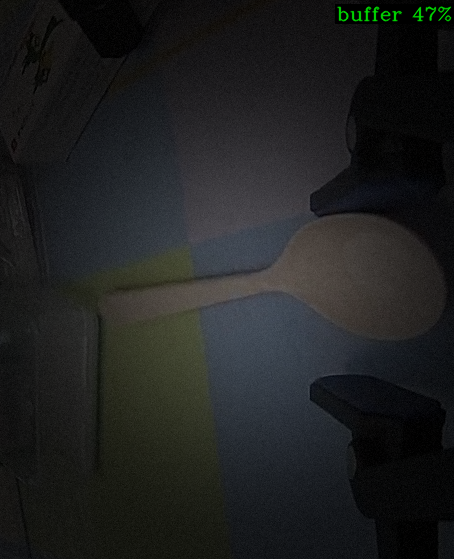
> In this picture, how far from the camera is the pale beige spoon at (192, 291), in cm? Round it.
21 cm
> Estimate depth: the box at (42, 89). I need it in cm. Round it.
23 cm
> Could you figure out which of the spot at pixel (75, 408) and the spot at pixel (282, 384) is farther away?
the spot at pixel (75, 408)
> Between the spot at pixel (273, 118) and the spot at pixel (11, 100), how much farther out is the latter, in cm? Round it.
5 cm
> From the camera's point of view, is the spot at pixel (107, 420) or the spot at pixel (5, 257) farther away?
the spot at pixel (5, 257)
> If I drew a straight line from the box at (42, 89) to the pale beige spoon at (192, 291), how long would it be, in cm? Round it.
10 cm
